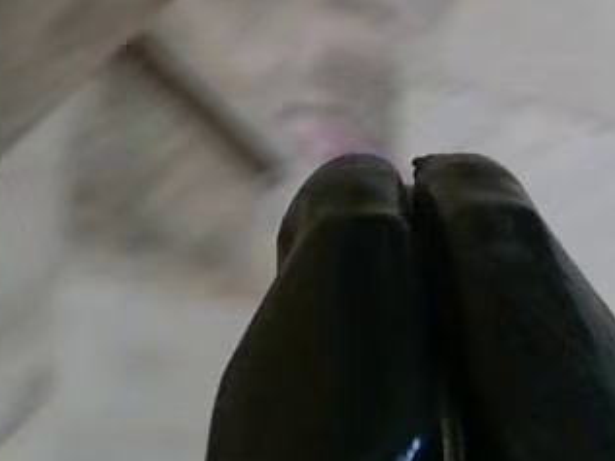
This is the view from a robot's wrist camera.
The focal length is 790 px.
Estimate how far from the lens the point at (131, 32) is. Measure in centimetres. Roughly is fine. 51cm
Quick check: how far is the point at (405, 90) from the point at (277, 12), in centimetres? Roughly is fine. 15cm
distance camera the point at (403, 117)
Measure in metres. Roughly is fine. 0.73m
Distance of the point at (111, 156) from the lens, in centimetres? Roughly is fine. 79cm
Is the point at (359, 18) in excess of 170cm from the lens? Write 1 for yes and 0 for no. 0
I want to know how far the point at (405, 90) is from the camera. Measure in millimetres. 737mm
